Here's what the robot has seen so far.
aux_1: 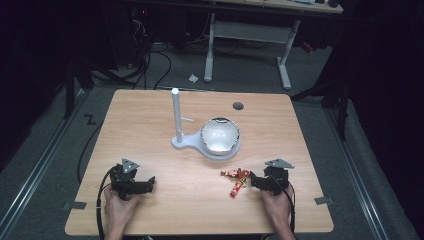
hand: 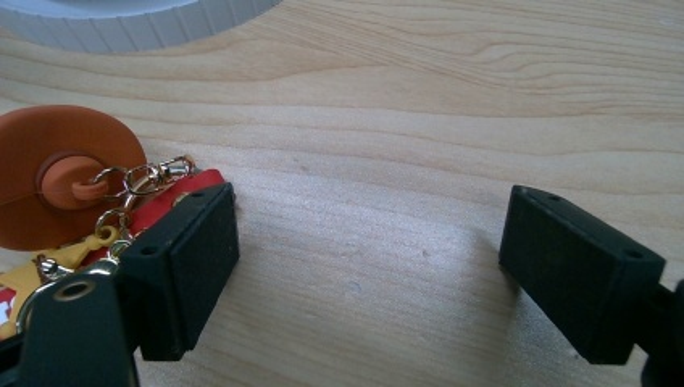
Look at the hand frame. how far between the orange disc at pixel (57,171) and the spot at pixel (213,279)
Roughly 4.7cm.
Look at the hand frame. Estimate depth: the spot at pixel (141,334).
Roughly 6.2cm.
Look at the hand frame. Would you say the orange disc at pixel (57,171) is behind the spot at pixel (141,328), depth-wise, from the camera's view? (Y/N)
Y.
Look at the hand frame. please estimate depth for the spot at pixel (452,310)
Roughly 9.5cm.
